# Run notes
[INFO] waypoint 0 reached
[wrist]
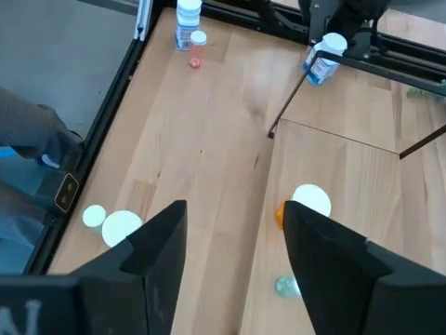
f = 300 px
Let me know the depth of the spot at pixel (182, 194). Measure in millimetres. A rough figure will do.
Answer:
440
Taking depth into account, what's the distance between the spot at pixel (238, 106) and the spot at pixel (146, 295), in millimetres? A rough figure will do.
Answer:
484
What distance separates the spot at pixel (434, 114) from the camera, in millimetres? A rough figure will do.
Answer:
601
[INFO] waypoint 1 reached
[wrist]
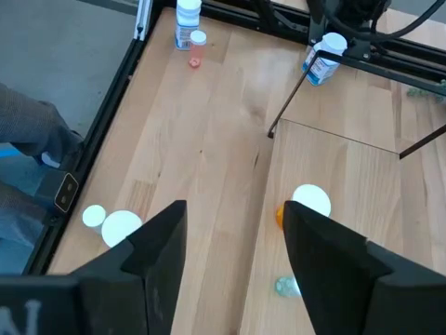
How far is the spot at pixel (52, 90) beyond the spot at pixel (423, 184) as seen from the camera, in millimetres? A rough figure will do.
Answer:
839
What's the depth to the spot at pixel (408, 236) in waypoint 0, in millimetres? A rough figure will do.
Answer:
479
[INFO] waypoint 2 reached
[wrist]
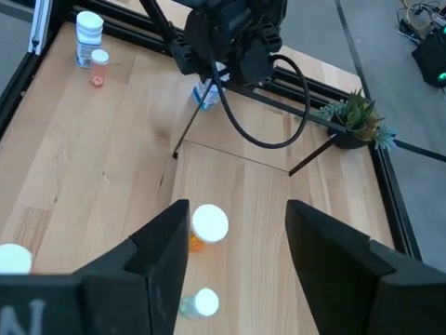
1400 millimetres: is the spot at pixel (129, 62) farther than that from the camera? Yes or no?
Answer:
No.
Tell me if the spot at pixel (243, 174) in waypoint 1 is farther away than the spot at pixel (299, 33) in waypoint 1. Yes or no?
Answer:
No.
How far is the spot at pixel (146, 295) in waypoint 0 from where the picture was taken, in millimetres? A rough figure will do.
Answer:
60
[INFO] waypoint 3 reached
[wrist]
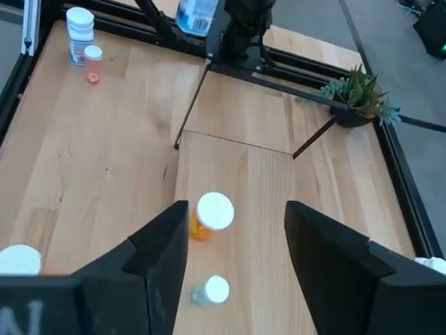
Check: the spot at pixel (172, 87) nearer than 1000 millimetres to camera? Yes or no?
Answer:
Yes.
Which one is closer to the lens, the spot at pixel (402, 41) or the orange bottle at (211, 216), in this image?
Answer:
orange bottle at (211, 216)
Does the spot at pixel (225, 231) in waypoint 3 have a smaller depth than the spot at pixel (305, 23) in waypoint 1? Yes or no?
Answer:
Yes.
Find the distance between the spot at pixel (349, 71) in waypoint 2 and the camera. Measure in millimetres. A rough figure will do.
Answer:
2676
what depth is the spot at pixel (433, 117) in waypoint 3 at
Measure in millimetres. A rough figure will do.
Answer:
2530
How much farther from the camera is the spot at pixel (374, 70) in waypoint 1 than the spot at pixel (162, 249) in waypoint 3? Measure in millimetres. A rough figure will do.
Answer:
271
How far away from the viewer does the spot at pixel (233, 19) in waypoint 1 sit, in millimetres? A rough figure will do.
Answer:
599
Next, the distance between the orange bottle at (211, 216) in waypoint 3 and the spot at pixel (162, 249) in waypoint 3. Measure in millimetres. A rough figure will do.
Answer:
280
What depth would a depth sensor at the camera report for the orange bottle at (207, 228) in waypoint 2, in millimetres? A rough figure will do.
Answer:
350
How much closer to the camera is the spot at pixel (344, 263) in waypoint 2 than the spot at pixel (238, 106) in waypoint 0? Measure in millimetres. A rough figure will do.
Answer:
453
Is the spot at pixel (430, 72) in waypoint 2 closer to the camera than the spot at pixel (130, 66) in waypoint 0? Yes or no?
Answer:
No.
